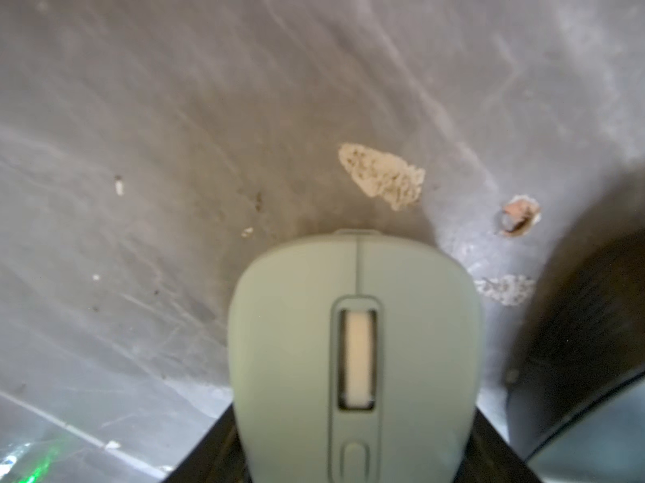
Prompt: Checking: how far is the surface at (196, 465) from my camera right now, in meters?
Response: about 0.062 m

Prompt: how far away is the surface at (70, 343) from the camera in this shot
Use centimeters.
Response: about 9.8 cm

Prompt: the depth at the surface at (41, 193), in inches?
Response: about 2.9 in

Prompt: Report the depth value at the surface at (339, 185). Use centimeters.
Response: about 6.6 cm

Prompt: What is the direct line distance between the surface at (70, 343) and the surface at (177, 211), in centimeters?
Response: about 6.5 cm

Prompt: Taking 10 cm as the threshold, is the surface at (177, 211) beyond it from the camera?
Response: no

